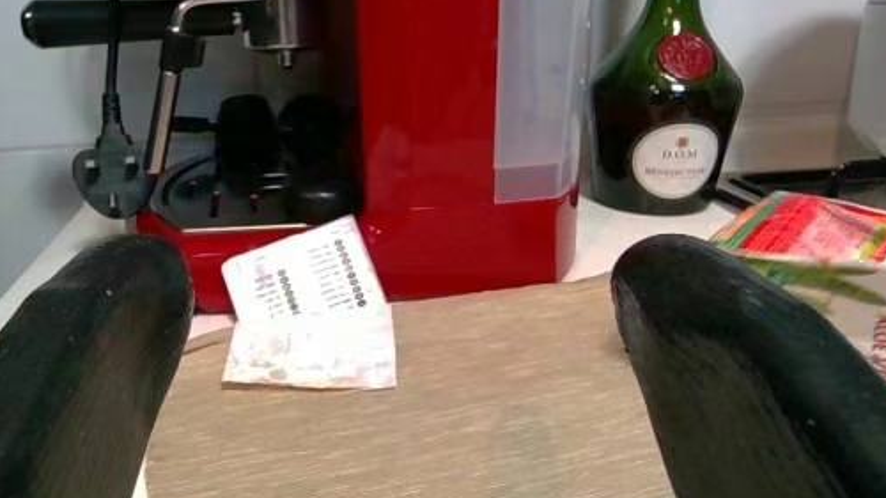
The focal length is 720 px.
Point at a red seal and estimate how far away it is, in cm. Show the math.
Location: (686, 59)
Opposite edges: (658, 57), (715, 57)
Size in the image = 715 - 658 = 57 px
Physical size: about 3.8 cm
Depth = focal length * physical size / size in the image = 720 * 3.8 / 57 = 48.0 cm
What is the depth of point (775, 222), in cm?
29.6
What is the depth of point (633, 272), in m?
0.095
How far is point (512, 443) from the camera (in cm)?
27.1
